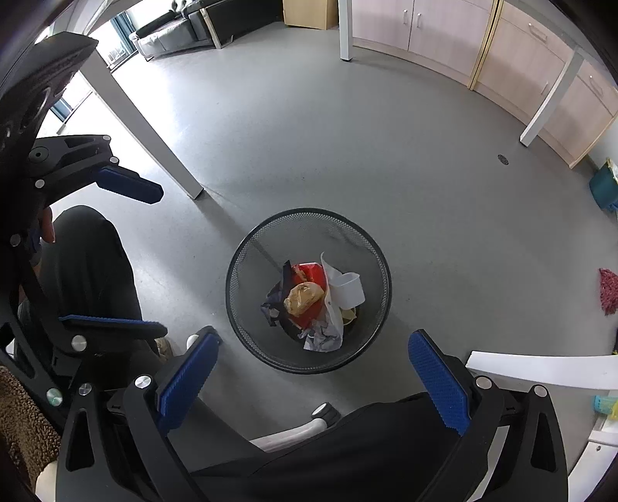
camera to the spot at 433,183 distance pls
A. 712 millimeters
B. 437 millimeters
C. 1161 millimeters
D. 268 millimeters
A
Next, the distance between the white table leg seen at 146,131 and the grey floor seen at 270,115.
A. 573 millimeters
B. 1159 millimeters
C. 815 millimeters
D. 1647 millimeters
A
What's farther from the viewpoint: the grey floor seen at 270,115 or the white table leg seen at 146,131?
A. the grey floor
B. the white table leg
A
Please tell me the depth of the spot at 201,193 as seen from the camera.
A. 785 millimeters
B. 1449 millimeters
A
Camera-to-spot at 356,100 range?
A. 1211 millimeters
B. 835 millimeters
B
